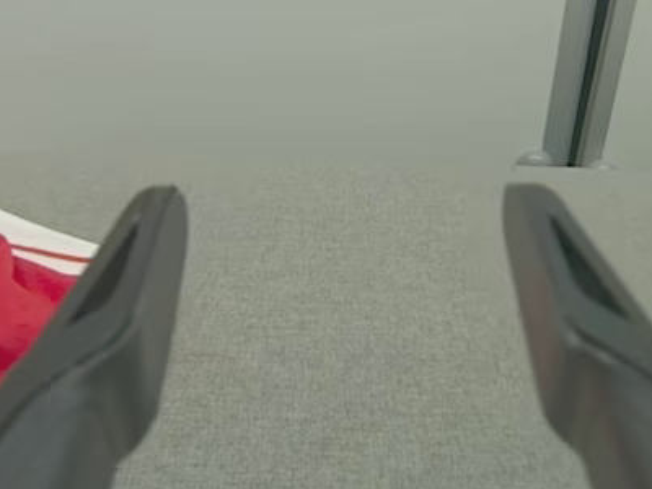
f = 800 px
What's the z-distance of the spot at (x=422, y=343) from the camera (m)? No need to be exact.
It's 0.33 m away.
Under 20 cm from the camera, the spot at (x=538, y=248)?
Yes
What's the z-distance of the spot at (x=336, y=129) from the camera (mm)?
About 819 mm.
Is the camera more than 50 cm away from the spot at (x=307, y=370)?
No
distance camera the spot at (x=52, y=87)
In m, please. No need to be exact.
The spot at (x=52, y=87) sits about 0.81 m away.
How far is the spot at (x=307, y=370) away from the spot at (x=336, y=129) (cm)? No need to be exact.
Somewhere around 53 cm.
